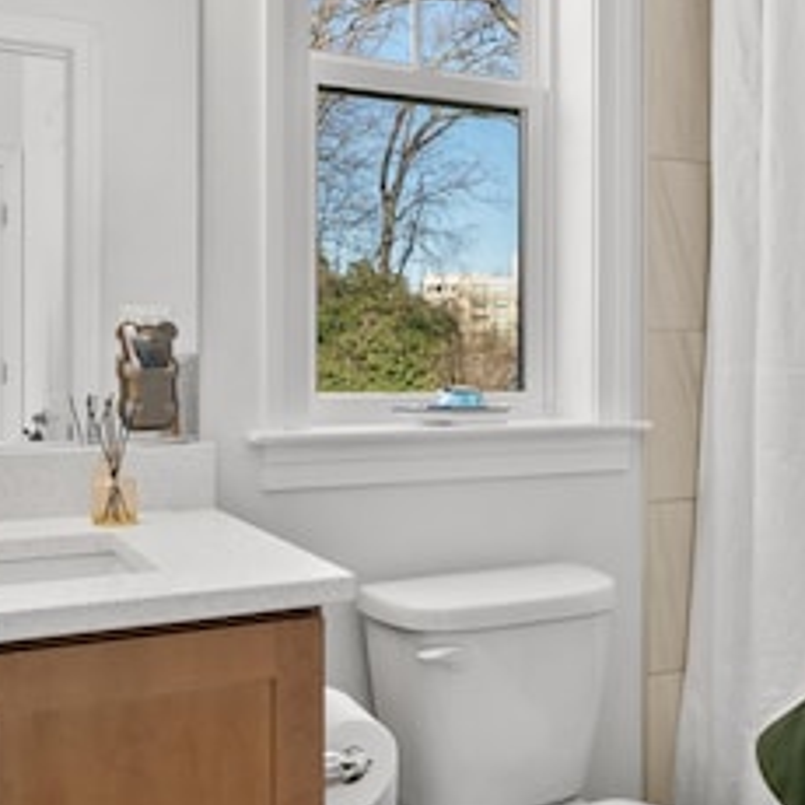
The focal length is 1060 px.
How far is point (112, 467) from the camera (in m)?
1.482
